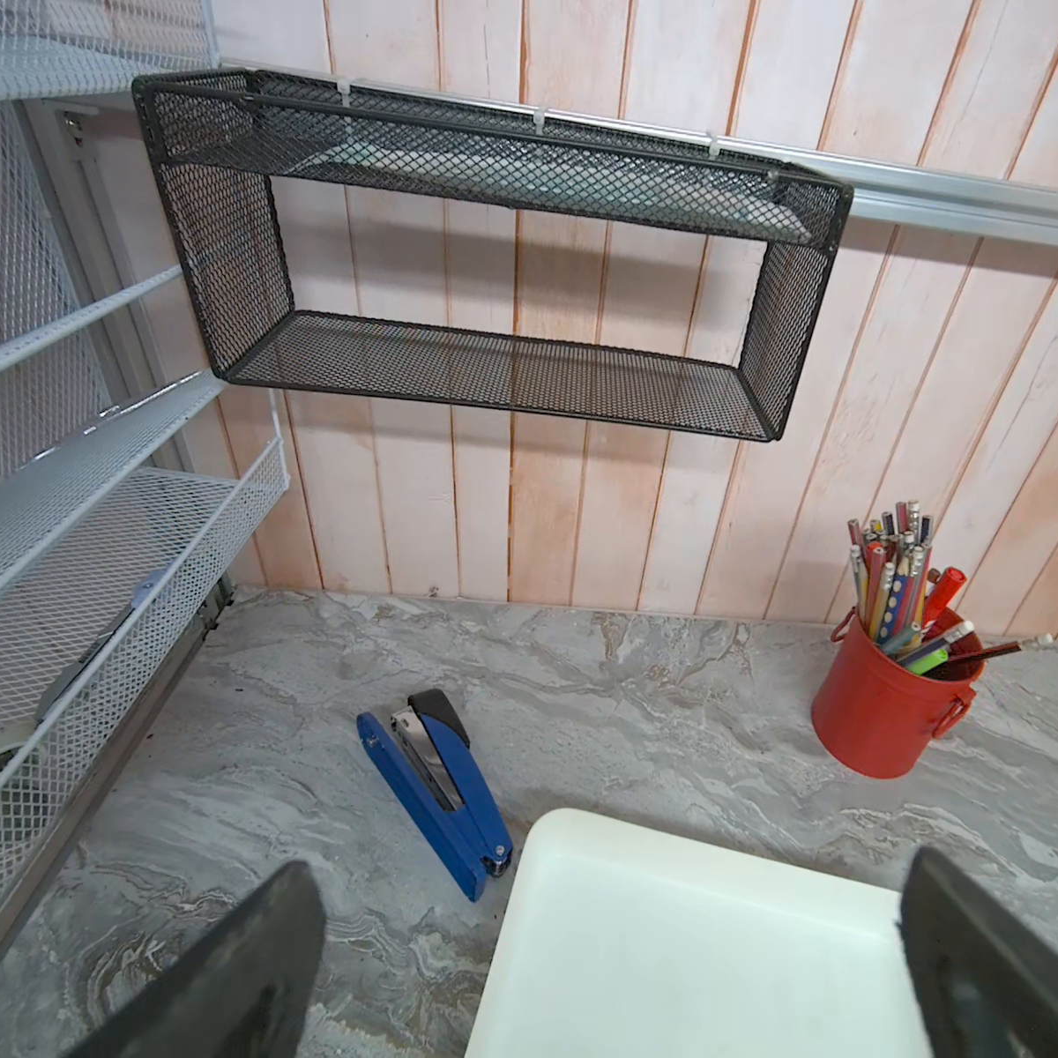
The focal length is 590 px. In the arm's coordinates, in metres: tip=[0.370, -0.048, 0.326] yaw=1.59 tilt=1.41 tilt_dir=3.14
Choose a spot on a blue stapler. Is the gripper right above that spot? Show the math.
Blue stapler: at (434, 789)
Where the gripper would land: below the image
Gap right in the image ≈ -0.092 m
Gap up in the image ≈ 0.192 m
Image right, in the arm's axes = (cos(yaw), sin(yaw)) = (cos(1.59), sin(1.59)) = (-0.019, 1.000)
Image up, in the arm's axes = (-sin(yaw), cos(yaw)) = (-1.000, -0.019)
Move = gap right × image right + gap up × image up = -0.092 × (-0.019, 1.000) + 0.192 × (-1.000, -0.019) = (-0.190, -0.096) m
Target = tip + move = (0.370, -0.048) + (-0.190, -0.096) = (0.180, -0.144) m
Distance to move = √((-0.190)² + (-0.096)²) = 0.213 m
Lined up (within 0.02 m)? 0.213 ≥ 0.02, so no
